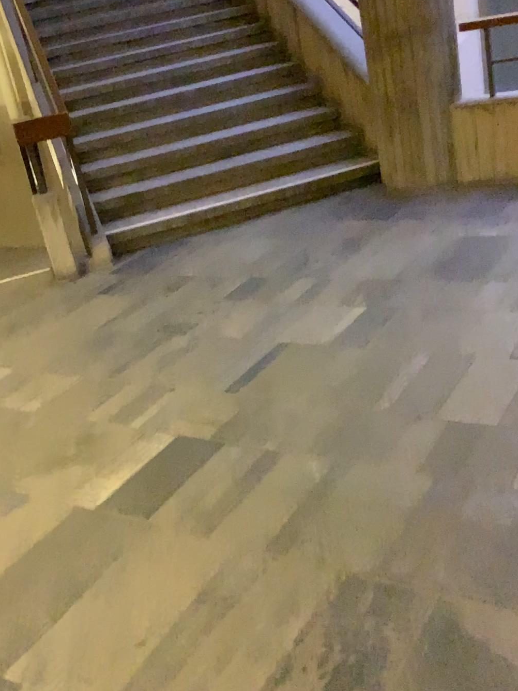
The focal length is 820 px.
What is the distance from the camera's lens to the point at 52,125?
15.8ft

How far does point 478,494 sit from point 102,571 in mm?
1042

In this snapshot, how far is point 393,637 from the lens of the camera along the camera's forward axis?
1857 millimetres

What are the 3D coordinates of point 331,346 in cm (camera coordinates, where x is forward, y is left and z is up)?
(331, -29, 0)

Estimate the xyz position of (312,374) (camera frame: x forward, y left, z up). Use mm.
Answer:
(3120, -200, -107)

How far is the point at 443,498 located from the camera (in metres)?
2.29

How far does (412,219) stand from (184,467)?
8.28ft

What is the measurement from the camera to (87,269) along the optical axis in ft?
15.9

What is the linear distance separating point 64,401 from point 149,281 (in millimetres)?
1335

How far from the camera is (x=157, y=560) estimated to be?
7.40 feet

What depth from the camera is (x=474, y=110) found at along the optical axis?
4951 mm

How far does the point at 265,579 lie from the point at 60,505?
807mm

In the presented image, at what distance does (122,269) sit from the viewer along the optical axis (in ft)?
15.6

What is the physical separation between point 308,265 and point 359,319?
32.0 inches

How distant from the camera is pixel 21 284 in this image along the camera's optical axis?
485cm

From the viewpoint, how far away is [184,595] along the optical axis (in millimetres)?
2109

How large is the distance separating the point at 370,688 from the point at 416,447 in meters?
0.93

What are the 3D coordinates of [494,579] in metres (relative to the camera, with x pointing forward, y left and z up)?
(1.97, -0.55, -0.55)
